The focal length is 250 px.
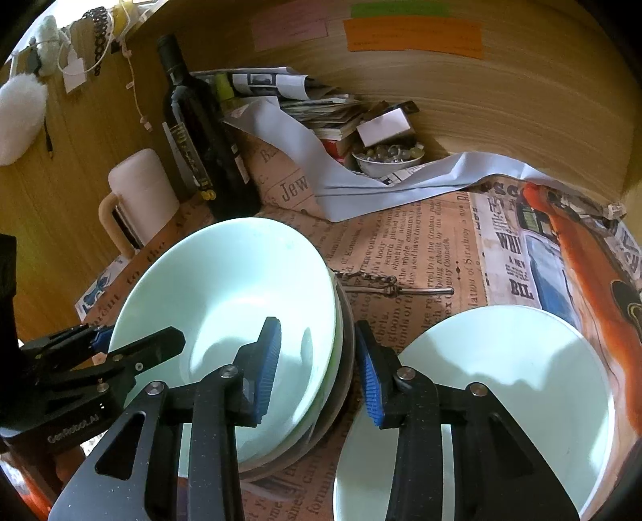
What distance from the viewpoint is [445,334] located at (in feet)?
0.415

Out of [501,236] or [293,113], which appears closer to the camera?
[501,236]

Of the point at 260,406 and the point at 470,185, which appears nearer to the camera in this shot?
the point at 260,406

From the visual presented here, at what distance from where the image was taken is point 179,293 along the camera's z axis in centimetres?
15.7

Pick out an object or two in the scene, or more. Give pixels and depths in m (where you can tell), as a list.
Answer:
- chain (385, 281)
- grey-brown plate (313, 437)
- pale green bowl (225, 289): 0.169 m

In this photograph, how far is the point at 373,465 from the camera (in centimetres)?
9.1

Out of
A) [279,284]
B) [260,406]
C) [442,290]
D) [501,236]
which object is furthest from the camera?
[501,236]

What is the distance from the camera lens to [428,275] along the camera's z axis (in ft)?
0.657

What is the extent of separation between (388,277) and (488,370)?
0.115 meters

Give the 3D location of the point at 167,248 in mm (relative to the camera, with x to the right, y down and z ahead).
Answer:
(-208, -25, 306)

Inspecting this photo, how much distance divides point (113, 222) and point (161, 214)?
0.072 meters

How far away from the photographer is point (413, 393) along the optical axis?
6.6 centimetres

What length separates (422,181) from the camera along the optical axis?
292 millimetres

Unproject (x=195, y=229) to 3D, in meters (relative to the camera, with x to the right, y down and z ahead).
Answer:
(-0.178, -0.056, 0.340)

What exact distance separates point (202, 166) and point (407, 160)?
267mm

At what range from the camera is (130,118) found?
242 millimetres

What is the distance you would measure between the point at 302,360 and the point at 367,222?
0.605 feet

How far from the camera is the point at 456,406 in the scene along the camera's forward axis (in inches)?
2.39
